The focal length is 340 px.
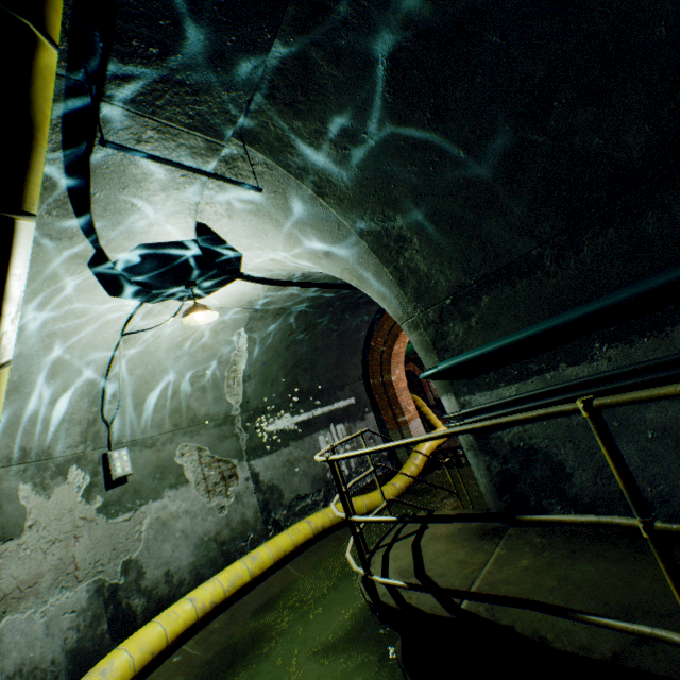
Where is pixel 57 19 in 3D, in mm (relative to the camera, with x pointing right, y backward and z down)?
(-796, -959, -904)

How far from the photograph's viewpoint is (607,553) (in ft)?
7.93

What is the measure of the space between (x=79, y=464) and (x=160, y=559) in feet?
6.13

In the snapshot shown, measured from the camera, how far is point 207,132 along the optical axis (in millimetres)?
2465

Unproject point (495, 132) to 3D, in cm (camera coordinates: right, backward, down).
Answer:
(112, -245, -150)

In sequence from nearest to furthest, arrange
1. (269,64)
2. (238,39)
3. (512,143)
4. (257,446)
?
(238,39) < (269,64) < (512,143) < (257,446)

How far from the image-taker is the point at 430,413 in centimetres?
1234

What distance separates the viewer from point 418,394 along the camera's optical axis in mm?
32156

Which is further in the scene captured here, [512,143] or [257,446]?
[257,446]

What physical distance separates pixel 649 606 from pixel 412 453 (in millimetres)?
7221

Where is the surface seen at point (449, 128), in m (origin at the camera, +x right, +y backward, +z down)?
(0.82, -2.54, -1.58)

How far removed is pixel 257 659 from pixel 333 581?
61.6 inches

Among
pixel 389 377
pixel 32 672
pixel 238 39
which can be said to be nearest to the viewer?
pixel 238 39

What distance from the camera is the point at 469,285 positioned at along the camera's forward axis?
3.18 m

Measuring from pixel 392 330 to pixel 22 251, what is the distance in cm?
897

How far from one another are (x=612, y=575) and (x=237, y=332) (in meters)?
5.81

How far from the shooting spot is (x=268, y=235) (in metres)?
3.73

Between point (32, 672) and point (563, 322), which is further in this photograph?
point (32, 672)

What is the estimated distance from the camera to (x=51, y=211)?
2717 millimetres

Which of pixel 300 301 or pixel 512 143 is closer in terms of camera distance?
pixel 512 143

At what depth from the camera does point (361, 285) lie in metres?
3.89

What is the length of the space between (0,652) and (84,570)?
0.99 metres

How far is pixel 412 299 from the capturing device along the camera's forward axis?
140 inches
